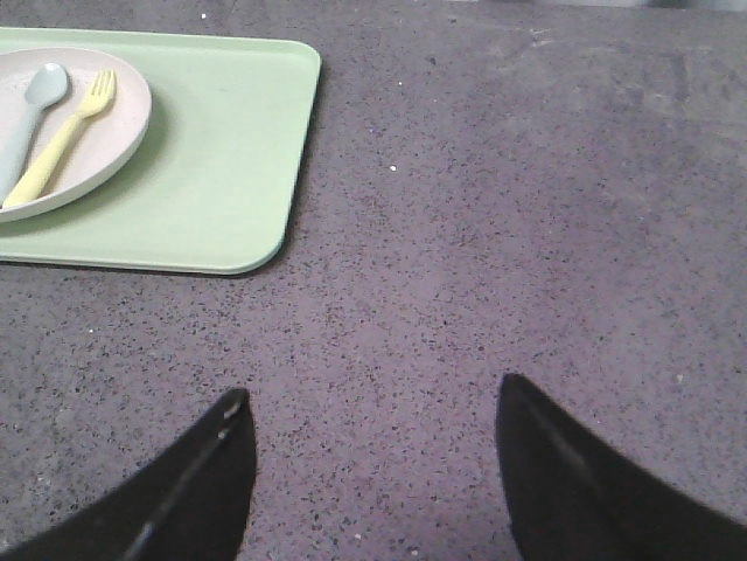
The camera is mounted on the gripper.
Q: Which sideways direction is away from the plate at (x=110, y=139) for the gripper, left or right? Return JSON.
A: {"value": "right"}
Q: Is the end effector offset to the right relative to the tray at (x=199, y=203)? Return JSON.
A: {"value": true}
